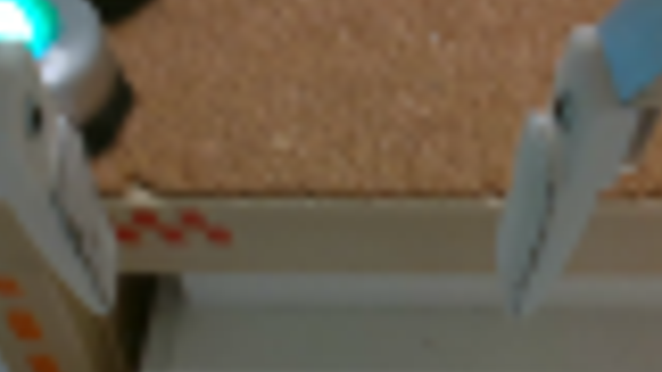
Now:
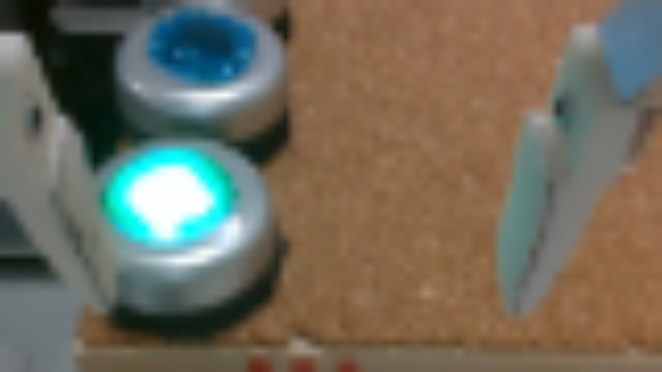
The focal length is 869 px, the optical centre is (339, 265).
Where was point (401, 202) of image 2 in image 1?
[267, 55]
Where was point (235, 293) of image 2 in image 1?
hidden
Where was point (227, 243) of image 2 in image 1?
[47, 80]
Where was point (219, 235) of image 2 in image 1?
[37, 71]
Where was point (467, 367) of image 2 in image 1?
[318, 219]
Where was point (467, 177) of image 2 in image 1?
[341, 29]
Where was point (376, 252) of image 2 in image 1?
[232, 103]
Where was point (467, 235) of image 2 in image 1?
[332, 86]
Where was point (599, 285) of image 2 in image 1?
[464, 132]
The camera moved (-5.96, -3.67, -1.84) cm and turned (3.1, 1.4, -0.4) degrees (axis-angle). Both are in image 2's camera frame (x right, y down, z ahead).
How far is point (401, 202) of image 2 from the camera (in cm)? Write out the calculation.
Match in image 1: (267, 55)
Lens distortion: small
With the camera's turn undone = (267, 55) rotated by (-3.1, -1.4, 0.4) degrees = (248, 103)
Disparity in x = 248 - 401 = -153 px
Pixels from centre = 248 - 339 = -91 px
Depth = (focal length * move right - pixels from centre * move ahead) / disparity = (869 * (-5.96) - (-91) * (-1.84)) / (-153) = (-5179.24 - 167.44) / (-153) = -5346.68 / (-153) = 34.9 cm
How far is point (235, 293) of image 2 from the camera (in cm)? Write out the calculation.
Match in image 1: hidden, so can't triangulate
Depth by eye: about 29.9 cm
